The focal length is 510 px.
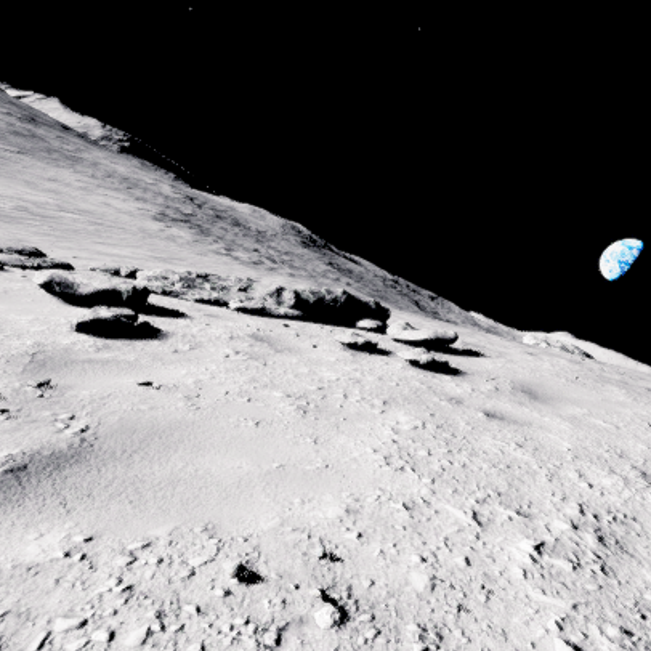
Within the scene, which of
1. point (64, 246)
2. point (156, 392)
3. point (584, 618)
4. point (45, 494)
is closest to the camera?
point (584, 618)

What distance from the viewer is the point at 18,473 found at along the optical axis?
2.21 metres

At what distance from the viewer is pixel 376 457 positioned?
2.69m

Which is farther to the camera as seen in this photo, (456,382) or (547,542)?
(456,382)

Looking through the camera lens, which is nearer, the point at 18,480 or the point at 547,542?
the point at 547,542

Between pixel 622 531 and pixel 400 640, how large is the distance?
4.37 ft

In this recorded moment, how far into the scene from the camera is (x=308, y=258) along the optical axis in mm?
69680

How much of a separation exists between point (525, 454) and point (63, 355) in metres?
3.33

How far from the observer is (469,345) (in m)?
8.22

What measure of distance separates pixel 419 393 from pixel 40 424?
8.51 ft

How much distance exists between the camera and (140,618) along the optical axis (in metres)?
1.44

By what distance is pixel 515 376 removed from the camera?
583 centimetres

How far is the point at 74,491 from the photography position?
2.10 meters

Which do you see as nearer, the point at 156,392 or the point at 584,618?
the point at 584,618

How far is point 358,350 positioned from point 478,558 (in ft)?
13.6

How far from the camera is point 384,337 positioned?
24.5 ft

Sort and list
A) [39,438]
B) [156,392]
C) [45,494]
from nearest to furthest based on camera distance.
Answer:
[45,494] → [39,438] → [156,392]

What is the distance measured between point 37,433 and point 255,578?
1512 millimetres

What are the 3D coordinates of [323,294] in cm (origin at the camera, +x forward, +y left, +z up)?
(801, -1, 45)

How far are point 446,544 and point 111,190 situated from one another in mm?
52400

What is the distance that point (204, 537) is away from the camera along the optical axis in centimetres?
184

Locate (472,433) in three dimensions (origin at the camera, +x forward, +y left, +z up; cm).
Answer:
(324, -97, -72)

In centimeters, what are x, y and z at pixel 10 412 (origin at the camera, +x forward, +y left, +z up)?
(284, 157, -46)
